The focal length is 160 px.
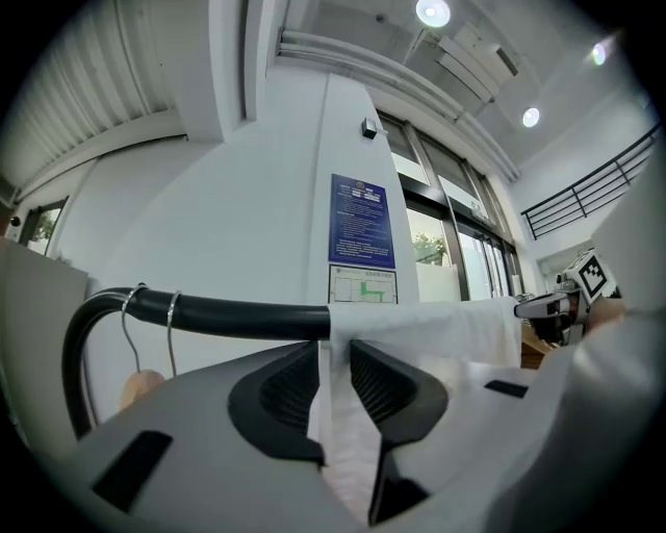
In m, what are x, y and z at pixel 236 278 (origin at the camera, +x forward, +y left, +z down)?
(0.475, 0.322, 0.042)

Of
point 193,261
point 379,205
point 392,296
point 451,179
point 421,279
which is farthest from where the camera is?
point 451,179

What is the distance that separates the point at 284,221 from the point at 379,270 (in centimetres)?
42.3

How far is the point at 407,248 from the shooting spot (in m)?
0.713

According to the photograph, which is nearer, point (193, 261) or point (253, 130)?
point (193, 261)

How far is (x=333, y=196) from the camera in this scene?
66.5cm

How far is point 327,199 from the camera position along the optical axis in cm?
65.3

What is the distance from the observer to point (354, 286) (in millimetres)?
577

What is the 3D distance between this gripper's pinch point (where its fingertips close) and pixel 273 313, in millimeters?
55

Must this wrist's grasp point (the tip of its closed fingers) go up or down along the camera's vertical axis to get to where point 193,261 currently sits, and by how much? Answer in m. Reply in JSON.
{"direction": "up", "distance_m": 0.067}

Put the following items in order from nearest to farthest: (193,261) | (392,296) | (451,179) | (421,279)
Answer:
1. (193,261)
2. (392,296)
3. (421,279)
4. (451,179)

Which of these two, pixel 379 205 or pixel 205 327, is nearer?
pixel 205 327

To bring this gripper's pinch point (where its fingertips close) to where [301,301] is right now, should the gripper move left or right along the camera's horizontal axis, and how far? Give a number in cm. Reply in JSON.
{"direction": "left", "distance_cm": 11.6}

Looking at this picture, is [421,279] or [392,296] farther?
[421,279]

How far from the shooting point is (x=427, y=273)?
1164mm

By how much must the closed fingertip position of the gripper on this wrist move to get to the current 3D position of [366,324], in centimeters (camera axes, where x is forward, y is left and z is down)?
(0.4, -1.7, -0.9)

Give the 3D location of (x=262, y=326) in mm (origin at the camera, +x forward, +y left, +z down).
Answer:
(103, 50, 43)

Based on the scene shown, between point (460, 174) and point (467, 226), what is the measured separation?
1.807 meters

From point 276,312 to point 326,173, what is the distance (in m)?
0.761

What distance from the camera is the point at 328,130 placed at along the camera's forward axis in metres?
0.821

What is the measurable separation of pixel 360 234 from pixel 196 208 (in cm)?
69.0

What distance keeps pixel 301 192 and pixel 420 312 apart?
659 mm

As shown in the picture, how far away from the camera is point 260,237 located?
0.535m

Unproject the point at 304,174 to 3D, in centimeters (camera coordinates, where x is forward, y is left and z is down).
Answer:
(66.9, 13.7, -42.8)

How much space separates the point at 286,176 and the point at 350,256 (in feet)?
1.518

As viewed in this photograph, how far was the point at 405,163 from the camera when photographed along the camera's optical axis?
5.378ft

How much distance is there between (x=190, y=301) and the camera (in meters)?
0.096
